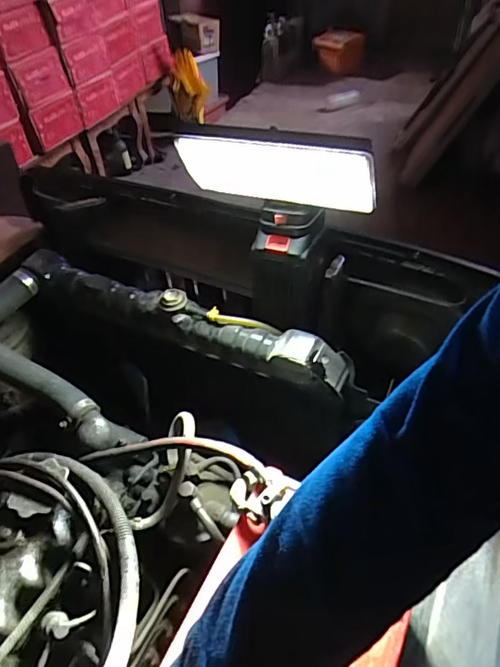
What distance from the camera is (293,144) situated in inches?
19.81

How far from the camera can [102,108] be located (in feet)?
8.178

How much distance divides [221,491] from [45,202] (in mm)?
650

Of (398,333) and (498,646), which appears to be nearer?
(498,646)

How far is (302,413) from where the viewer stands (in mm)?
713

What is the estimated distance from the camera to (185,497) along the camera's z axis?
613 millimetres

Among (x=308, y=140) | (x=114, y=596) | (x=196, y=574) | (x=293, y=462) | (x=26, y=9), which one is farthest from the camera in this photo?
(x=26, y=9)

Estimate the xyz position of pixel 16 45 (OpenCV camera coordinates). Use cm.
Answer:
(-94.4, -116.4, 204.0)

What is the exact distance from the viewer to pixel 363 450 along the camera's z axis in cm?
28.5

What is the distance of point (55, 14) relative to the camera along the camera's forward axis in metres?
2.157

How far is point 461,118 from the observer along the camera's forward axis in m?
2.274

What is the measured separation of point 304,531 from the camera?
0.289 m

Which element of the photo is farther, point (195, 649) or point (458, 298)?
point (458, 298)

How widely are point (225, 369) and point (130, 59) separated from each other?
2.452 metres

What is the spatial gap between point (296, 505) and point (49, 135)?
2.377 m

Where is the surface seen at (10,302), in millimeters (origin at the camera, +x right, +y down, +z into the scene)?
(-366, -48, 770)

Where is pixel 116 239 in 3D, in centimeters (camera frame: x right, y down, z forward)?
(-23.9, -16.9, 90.4)

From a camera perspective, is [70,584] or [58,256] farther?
[58,256]

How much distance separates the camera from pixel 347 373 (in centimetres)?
65.1

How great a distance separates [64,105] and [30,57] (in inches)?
8.58

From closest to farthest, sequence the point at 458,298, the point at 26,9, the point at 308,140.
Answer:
the point at 308,140 < the point at 458,298 < the point at 26,9

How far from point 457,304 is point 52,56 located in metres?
2.148

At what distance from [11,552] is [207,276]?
475 mm
